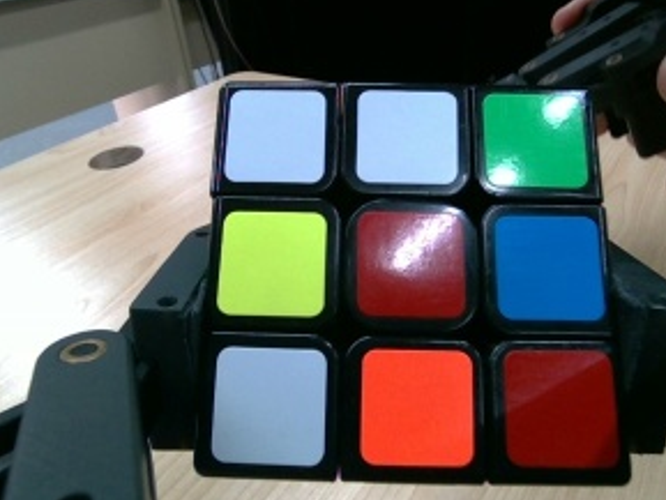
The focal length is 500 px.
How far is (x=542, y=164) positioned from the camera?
78 millimetres

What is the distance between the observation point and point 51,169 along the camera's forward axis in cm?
45.0

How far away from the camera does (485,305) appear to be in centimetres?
7.3

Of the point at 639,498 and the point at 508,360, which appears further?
the point at 639,498

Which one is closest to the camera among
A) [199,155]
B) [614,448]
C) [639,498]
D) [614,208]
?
[614,448]

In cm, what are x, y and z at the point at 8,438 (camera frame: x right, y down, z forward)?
(-4.2, 2.4, 6.4)

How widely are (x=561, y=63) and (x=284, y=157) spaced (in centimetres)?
17.2

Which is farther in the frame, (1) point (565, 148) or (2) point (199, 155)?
(2) point (199, 155)

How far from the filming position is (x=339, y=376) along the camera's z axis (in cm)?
7.2

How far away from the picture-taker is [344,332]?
0.250 ft

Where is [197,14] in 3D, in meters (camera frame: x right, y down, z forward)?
(-0.503, -0.872, 1.845)

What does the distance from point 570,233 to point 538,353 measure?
0.062 ft

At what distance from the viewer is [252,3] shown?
4.338 feet

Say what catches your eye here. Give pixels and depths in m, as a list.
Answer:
- cube [413, 282]: 0.075 m

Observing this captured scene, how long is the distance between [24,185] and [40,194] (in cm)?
3.3

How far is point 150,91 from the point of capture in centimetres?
189.6

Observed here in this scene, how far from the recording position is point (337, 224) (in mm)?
78
